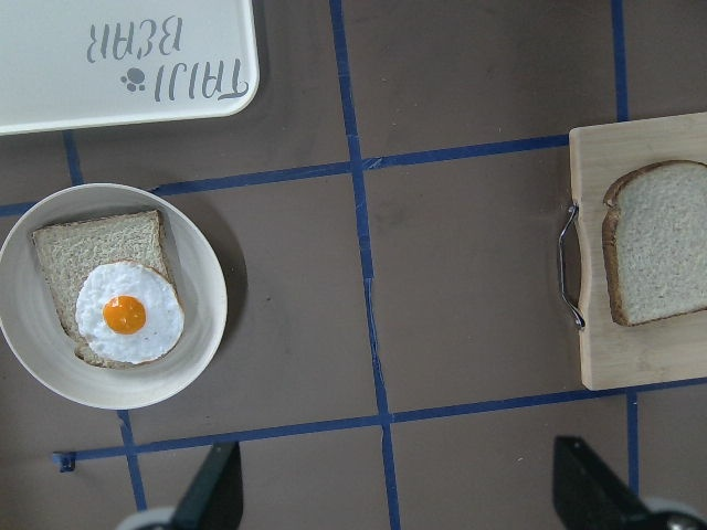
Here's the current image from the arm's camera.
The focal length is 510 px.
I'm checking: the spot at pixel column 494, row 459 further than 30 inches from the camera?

Nope

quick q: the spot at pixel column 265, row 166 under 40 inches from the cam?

Yep

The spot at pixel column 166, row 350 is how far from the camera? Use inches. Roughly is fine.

18 inches

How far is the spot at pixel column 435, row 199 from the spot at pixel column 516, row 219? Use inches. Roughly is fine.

3 inches

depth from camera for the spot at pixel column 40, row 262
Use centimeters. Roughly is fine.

44 centimeters

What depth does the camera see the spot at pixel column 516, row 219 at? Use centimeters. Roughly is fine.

46 centimeters

